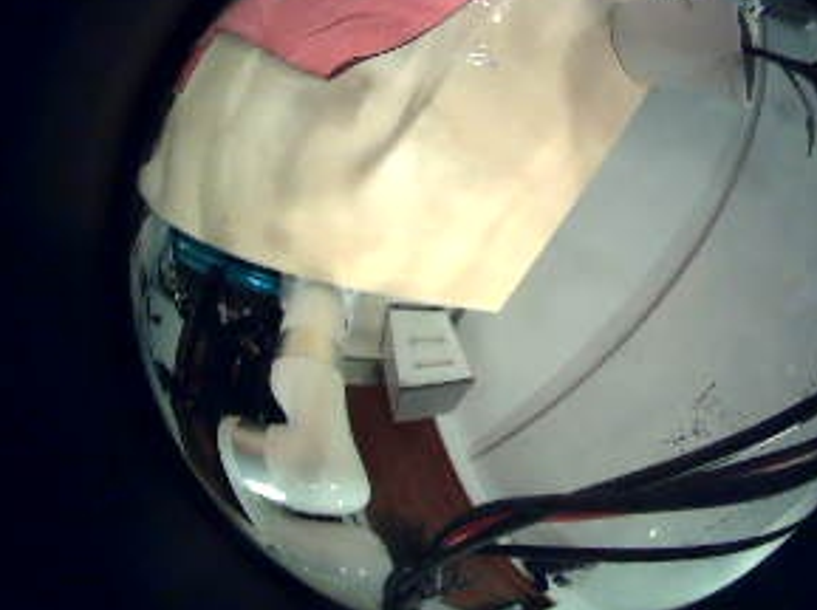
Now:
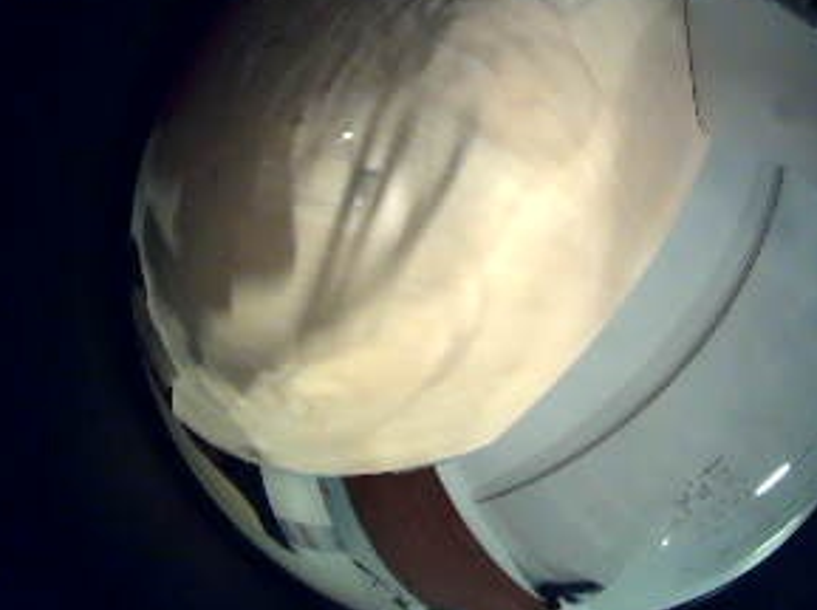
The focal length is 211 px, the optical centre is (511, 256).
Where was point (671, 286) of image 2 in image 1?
[652, 227]
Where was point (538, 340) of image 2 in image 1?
[536, 161]
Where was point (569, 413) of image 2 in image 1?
[565, 346]
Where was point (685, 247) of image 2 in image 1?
[664, 196]
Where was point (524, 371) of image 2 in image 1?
[528, 189]
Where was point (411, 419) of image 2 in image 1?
[465, 192]
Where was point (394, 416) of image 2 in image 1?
[459, 181]
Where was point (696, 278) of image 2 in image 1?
[673, 220]
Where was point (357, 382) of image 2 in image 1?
[459, 137]
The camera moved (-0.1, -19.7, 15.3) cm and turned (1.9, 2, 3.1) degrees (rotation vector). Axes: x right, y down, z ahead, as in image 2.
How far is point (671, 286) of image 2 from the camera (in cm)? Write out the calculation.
Same point in image 1: (652, 227)
Lens distortion: too large to triangulate
Depth: about 53.4 cm
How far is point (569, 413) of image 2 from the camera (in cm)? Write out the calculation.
Same point in image 1: (565, 346)
Lens distortion: too large to triangulate
Depth: about 65.1 cm
